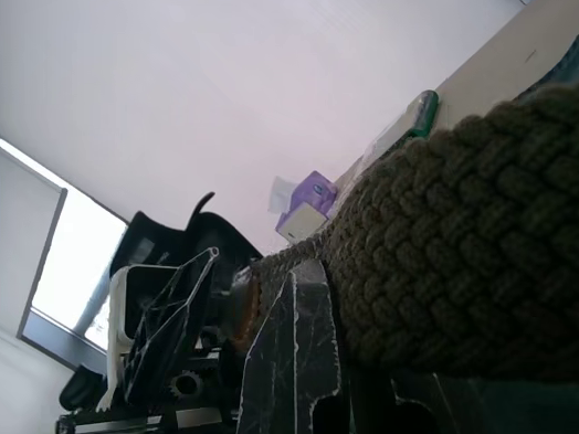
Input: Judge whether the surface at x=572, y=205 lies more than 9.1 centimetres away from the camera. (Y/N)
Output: N.
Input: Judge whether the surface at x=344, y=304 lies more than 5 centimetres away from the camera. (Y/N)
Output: Y.
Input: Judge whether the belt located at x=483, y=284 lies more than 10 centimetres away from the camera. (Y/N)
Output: N.
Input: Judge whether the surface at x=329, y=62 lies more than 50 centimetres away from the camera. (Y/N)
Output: Y.
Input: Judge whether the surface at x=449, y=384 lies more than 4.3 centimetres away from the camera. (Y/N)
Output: Y.
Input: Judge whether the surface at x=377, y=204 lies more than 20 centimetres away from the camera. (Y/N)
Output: N.
